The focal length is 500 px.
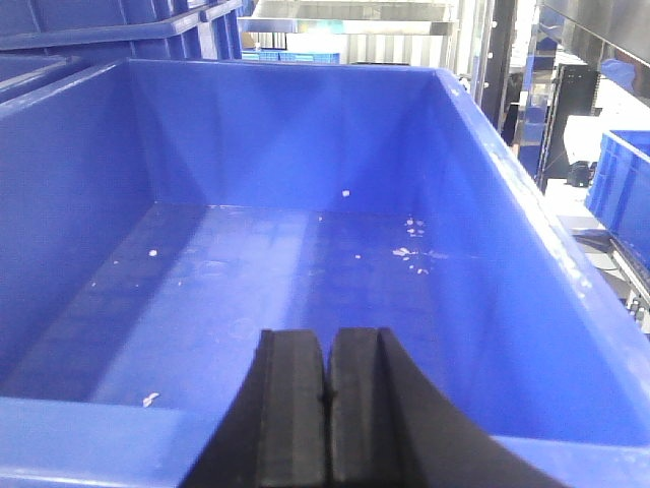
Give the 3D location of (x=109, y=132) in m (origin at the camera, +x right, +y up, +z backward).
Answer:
(-0.208, 0.091, -0.493)

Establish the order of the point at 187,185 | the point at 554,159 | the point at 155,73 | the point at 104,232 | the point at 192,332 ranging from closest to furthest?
the point at 192,332
the point at 104,232
the point at 155,73
the point at 187,185
the point at 554,159

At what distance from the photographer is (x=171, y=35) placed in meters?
0.54

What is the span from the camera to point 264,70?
524 mm

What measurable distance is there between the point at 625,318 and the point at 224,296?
33.4cm

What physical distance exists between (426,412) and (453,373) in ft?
0.94

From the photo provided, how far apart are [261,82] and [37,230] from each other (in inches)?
10.23

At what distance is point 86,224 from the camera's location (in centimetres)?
45.5

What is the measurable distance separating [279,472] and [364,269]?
1.365 ft

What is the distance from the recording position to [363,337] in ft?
0.36

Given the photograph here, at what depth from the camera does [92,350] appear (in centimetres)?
38.3

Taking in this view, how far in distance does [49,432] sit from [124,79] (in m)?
0.46

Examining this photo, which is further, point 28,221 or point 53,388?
point 28,221

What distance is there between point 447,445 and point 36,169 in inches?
15.53

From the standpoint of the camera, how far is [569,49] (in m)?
0.73

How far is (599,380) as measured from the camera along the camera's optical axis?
0.16 meters

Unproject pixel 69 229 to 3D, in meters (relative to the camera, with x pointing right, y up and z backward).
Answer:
(-0.214, -0.002, -0.428)

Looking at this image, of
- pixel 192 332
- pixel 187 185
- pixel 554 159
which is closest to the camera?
pixel 192 332

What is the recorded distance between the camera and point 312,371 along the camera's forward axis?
96mm

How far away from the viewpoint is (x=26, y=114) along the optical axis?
0.37 m

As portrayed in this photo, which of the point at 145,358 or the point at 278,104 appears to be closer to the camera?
the point at 145,358

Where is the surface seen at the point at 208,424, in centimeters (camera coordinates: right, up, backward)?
(-3.3, -5.6, -14.4)
